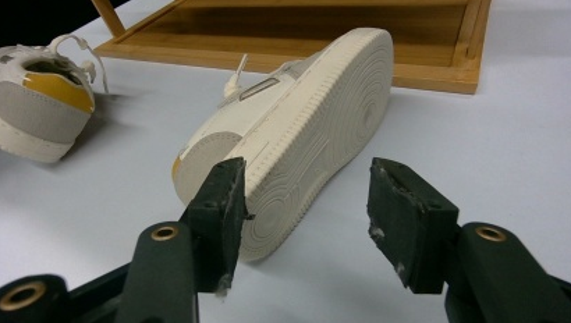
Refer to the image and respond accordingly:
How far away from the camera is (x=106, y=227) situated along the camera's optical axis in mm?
199

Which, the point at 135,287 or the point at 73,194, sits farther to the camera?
the point at 73,194

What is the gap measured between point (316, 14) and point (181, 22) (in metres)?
0.205

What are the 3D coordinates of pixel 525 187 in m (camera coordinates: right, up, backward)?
(0.131, -0.014, -0.165)

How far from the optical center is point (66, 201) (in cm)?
22.4

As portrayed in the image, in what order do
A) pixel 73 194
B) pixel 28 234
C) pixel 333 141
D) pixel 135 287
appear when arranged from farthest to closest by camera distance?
pixel 73 194 > pixel 28 234 > pixel 333 141 > pixel 135 287

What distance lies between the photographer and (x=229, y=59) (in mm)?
319

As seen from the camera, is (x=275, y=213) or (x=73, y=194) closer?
(x=275, y=213)

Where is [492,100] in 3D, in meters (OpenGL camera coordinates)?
(0.148, 0.043, -0.217)

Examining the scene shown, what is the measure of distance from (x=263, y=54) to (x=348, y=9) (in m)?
0.132

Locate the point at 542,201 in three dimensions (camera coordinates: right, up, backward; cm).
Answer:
(13.3, -2.1, -15.8)

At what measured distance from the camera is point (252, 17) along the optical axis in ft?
1.320

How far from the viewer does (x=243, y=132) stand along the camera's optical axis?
0.146m

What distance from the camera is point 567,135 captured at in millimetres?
184

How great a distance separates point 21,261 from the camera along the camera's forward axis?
192 millimetres

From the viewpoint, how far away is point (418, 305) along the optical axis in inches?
5.29

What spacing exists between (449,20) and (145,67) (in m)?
0.340

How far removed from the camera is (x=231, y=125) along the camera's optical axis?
151 millimetres

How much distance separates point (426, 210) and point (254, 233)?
0.089 metres

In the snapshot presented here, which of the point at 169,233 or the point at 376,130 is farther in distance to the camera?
the point at 376,130

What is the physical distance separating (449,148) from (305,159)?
4.03 inches

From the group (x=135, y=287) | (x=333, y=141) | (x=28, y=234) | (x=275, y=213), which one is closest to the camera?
(x=135, y=287)

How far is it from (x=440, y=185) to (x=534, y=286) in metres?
0.132
